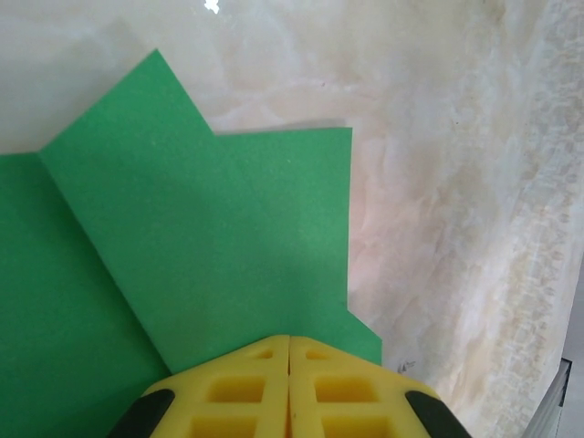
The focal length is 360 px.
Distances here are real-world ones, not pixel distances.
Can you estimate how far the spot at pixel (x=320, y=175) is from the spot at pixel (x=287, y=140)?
1.4 centimetres.
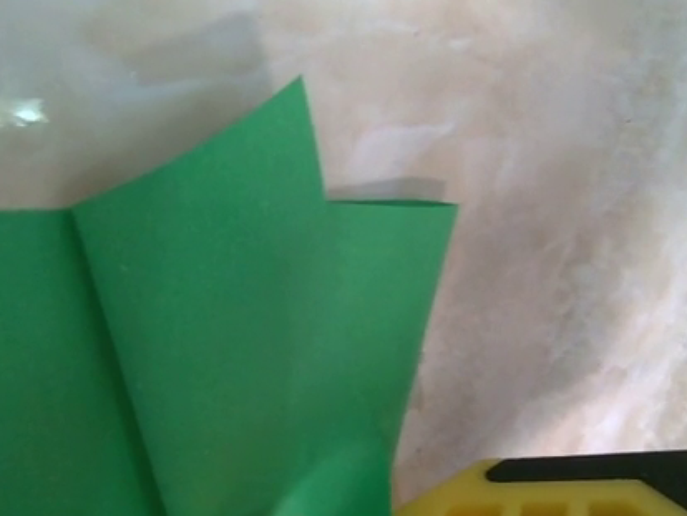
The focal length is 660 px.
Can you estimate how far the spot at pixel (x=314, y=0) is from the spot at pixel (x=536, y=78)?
5.5 centimetres.
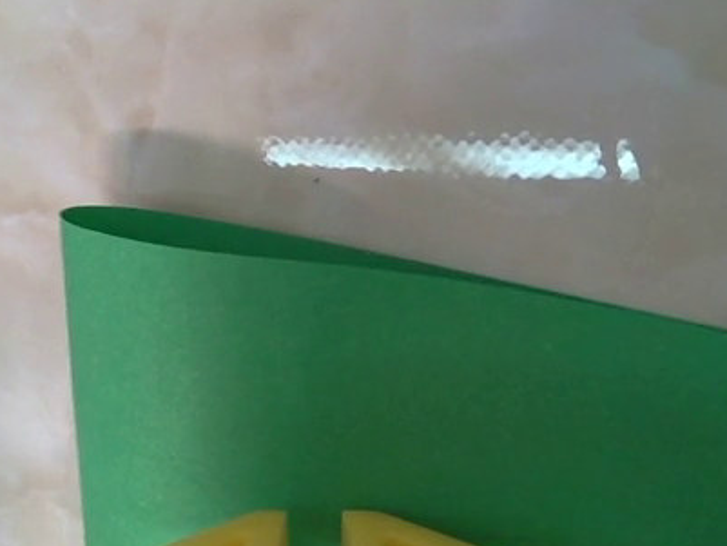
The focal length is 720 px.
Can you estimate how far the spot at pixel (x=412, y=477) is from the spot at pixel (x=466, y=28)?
5.1 centimetres.
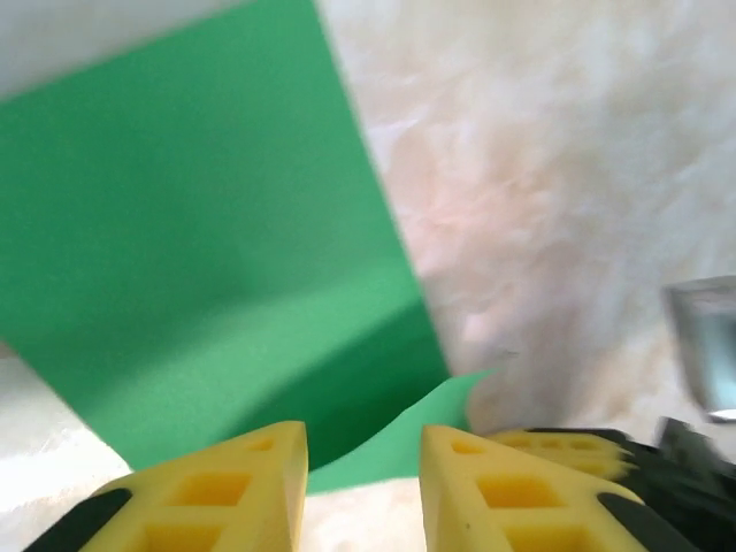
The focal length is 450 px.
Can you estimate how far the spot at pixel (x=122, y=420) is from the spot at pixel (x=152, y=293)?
3.3 centimetres.
